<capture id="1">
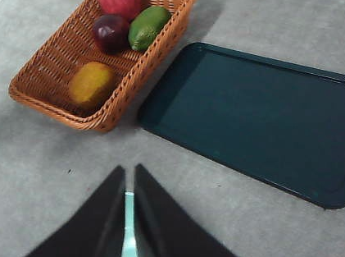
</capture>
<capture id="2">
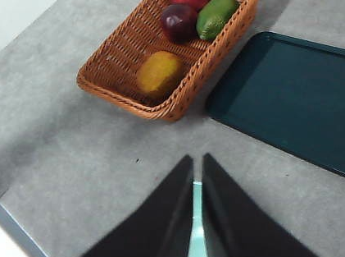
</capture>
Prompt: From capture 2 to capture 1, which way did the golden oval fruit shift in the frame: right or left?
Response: left

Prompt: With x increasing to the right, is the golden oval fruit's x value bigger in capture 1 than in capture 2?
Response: no

